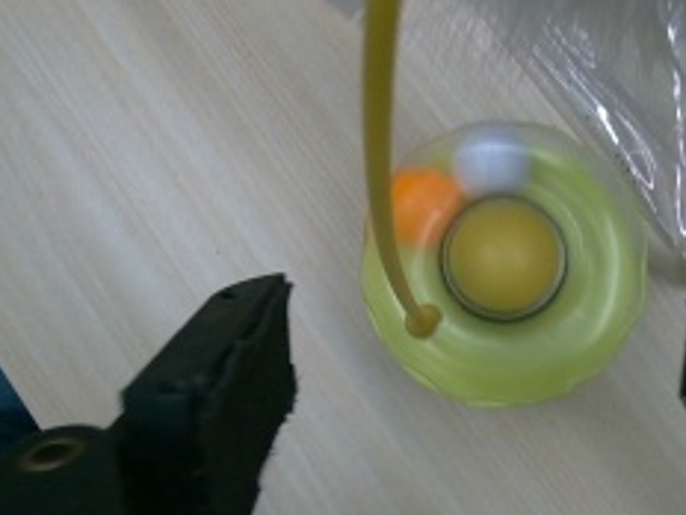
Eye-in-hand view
In the actual world, the spot at pixel (527,303) is how far from the spot at pixel (675,445), in centimeters?
=> About 9.8 cm.
Let me know the depth of the orange ball at pixel (421,196). I need it in centimeters.
=> The camera is 18.8 cm from the orange ball at pixel (421,196).
please estimate depth for the white ball at pixel (489,158)
I need it in centimeters.
=> It's roughly 18.6 cm from the lens.
What's the camera's distance to the toy at pixel (504,264), in centimeters?
=> I'd say 17.5 cm.
I'd like the distance from the camera to the spot at pixel (527,303). I need it in centimeters.
=> 17.6 cm or so.
Range to the spot at pixel (137,398), in centimeters?
=> It's about 7.1 cm away.
Give the depth of the spot at pixel (675,445) relative to the camera. I need it in centimeters.
=> The depth is 21.8 cm.
What distance is the spot at pixel (465,492) from the camera at, in centimeters?
=> About 23.0 cm.
